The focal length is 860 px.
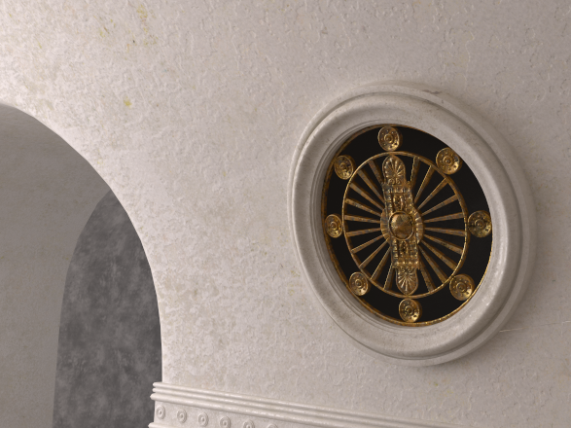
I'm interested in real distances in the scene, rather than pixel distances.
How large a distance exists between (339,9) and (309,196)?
33.6 inches

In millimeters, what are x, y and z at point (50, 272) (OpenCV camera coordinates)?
(-1983, 503, 7439)

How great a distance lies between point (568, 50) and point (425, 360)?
1.41 metres

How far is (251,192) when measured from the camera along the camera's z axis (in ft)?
14.0

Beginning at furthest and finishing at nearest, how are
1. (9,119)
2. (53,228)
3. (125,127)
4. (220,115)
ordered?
(53,228)
(9,119)
(125,127)
(220,115)

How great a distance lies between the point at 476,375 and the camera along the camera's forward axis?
3.58 meters

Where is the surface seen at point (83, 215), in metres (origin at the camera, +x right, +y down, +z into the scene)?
(-1.69, 0.02, 7.39)

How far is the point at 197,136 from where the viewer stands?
4372 mm

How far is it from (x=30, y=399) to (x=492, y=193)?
5.20 metres

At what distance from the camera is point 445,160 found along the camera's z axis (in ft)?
11.5

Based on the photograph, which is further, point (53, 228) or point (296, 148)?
point (53, 228)

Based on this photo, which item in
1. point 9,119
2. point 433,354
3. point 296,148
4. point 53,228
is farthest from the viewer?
point 53,228

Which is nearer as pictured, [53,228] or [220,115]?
[220,115]

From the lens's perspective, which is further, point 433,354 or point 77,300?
point 77,300

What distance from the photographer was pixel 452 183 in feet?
11.6

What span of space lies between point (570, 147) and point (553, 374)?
2.98 feet

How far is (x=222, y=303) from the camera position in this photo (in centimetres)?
452

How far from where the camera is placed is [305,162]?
12.7 ft

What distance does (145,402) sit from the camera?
8264 mm

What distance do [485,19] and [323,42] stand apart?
752 millimetres

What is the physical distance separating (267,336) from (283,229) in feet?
1.85

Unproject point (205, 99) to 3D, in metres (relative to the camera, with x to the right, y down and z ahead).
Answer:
(-0.38, -0.55, 4.24)

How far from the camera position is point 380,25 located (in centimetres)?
348
